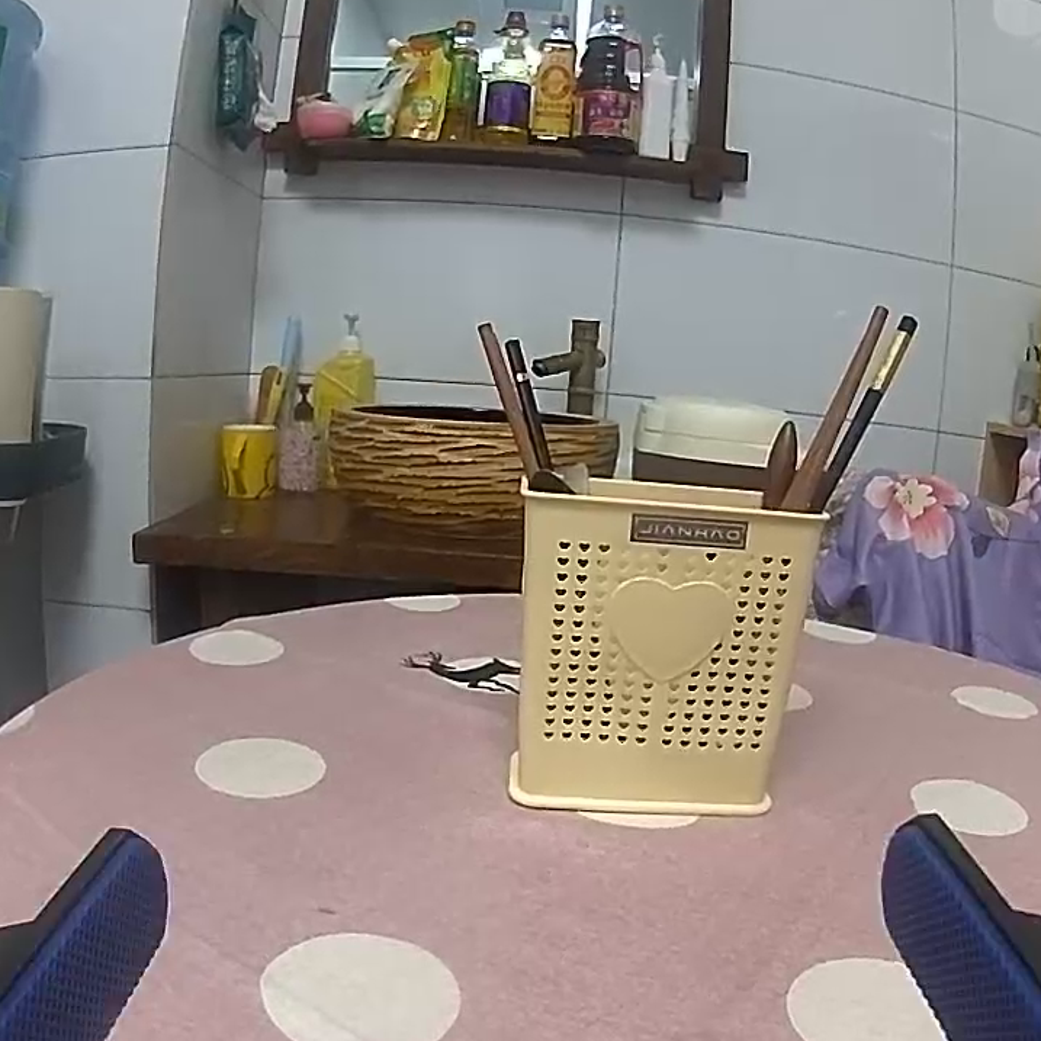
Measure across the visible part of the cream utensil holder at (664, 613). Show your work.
Real size ≈ 12.9 cm
Opposite edges: (524, 641), (794, 654)
Size in the image = √((794 - 524)² + (654 - 641)²) = 270 px
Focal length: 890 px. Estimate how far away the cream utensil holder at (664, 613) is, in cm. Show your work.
Depth = focal length × real size / size in the image = 890 × 12.9 / 270 = 42.5 cm
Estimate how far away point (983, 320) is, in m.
1.397
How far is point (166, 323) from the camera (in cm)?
104.2
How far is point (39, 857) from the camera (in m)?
0.332
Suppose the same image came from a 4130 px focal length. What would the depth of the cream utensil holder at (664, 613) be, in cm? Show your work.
Depth = focal length × real size / size in the image = 4130 × 12.9 / 270 = 197.3 cm
